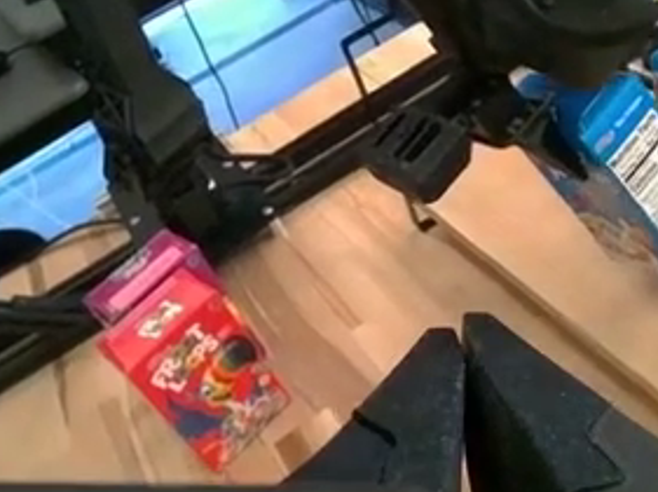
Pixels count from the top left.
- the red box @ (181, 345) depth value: 47.3 cm
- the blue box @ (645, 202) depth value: 37.9 cm
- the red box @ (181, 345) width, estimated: 7.4 cm
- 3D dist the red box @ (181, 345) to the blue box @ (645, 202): 28.7 cm
